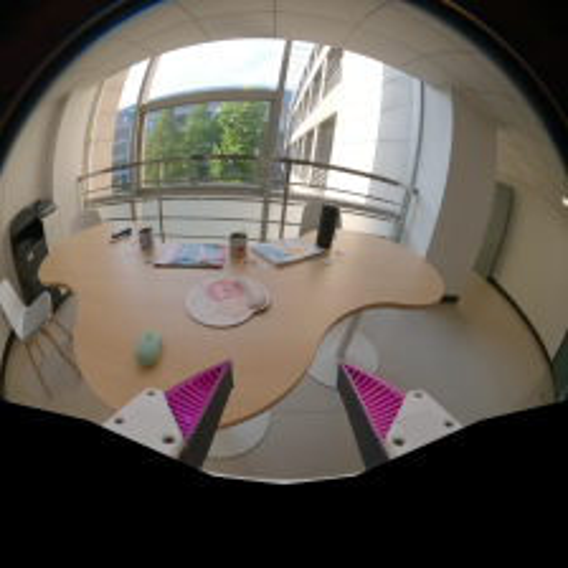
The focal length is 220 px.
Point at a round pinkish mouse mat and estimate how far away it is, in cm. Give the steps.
Location: (219, 305)
Edges: (186, 301), (270, 301)
Size in pixels = 270 - 186 = 84 px
Actual size ~ 24.6 cm
Distance from the camera = focal length * actual size / size in pixels = 220 * 24.6 / 84 = 64.4 cm
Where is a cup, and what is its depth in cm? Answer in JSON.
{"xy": [239, 247], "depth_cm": 84.8}
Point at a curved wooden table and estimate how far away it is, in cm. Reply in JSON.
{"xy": [305, 305], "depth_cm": 66.0}
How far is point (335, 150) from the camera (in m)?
2.183
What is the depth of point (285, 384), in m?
0.422
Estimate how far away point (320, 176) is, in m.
2.040
